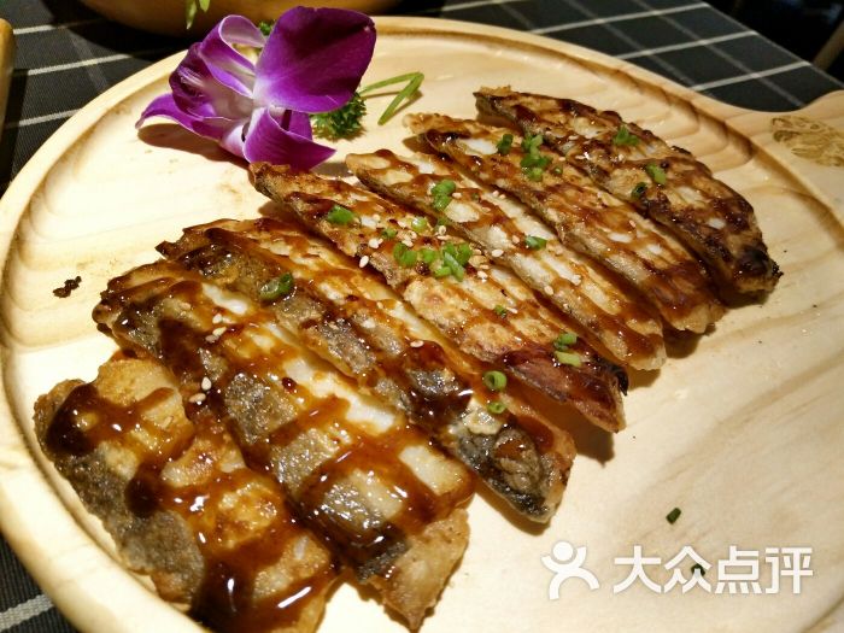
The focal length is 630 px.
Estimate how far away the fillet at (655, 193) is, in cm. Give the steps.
Edge pixels: (485, 88), (773, 289)
Physical span ≈ 11.7 cm
Span in the image = √((773 − 485)² + (289 − 88)²) = 351 px
Distance = focal length × physical span / span in the image = 630 × 11.7 / 351 = 21.0 cm
